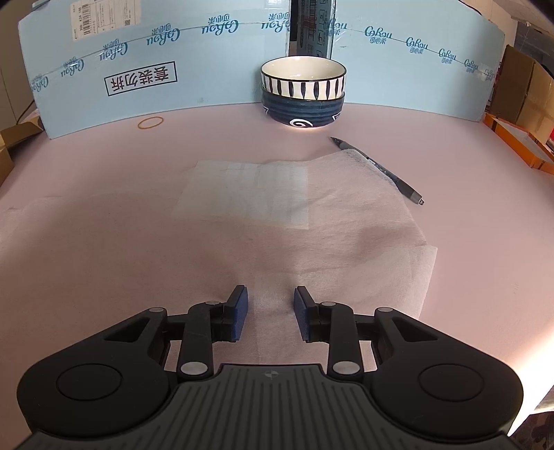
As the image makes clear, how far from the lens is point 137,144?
12.09 inches

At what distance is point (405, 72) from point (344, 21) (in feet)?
0.52

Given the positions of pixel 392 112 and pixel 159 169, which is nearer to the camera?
pixel 159 169

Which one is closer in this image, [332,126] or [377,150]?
[377,150]

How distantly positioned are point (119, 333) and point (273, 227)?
0.503 feet

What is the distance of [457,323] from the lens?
14.9cm

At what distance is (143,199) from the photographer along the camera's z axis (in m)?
0.23

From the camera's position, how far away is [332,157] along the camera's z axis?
0.923 feet

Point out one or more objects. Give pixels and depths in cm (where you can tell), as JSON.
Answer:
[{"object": "pen", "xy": [391, 177], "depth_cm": 25.0}, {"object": "rubber band", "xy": [151, 122]}]

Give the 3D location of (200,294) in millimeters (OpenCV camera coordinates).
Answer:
(-46, 43, 168)

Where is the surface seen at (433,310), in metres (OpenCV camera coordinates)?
(0.123, 0.058, 0.158)

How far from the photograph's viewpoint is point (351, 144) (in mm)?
305

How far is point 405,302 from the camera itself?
0.539 feet

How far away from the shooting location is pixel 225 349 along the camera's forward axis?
144mm

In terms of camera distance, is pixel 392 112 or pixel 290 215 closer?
pixel 290 215

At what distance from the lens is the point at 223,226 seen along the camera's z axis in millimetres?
210

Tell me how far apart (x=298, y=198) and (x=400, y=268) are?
0.355ft

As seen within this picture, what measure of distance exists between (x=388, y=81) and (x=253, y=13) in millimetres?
265
